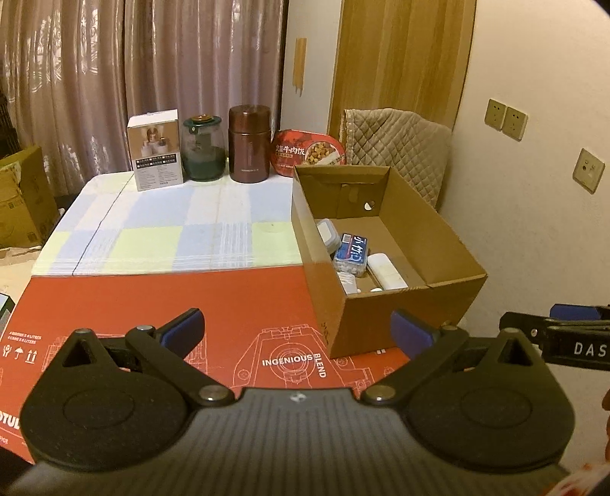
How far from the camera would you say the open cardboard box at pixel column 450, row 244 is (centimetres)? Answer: That's 40.4 cm.
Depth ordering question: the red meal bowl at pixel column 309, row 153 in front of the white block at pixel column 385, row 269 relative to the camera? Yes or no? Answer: No
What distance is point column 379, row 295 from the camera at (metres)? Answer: Close to 0.289 m.
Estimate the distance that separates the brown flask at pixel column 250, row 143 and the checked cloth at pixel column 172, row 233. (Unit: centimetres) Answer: Roughly 29.7 cm.
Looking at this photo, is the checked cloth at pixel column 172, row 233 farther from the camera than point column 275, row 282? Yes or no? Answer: Yes
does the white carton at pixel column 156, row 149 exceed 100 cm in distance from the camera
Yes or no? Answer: No
